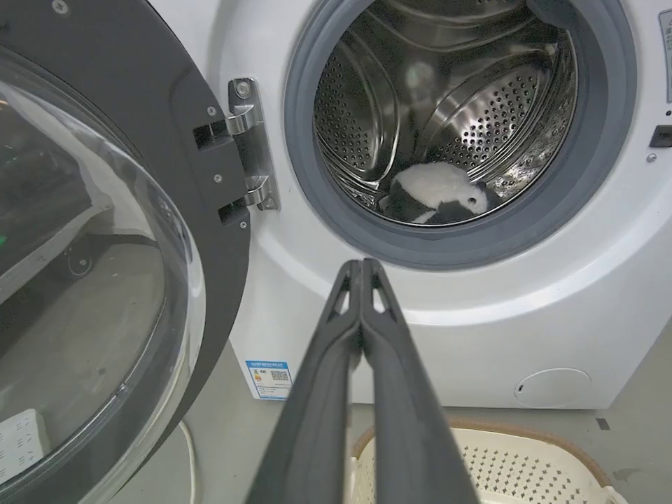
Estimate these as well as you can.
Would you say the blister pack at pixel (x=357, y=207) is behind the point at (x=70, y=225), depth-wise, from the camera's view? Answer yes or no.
I don't see the blister pack anywhere in the frame.
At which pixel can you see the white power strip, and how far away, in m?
(x=12, y=440), 0.268 m
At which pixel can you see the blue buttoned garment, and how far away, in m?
I don't see any blue buttoned garment in this image.
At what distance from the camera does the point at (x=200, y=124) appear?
The camera depth at the point at (x=200, y=124) is 0.287 m.
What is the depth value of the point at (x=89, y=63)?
The distance from the camera to the point at (x=89, y=63) is 0.214 m.
